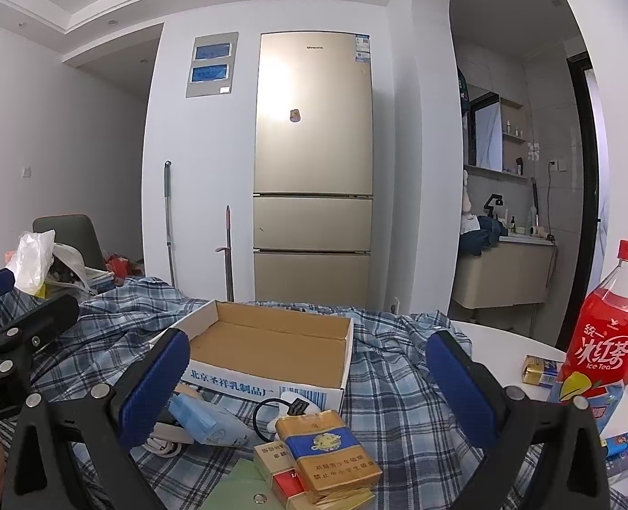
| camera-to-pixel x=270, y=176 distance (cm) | 117 |
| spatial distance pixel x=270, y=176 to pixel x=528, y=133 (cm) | 200 |
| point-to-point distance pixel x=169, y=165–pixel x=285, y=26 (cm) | 125 |
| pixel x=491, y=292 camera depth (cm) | 136 |
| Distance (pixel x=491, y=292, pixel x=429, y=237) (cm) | 53 |
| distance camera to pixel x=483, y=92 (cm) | 153 |
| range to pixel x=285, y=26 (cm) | 144 |
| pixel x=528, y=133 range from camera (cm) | 156 |
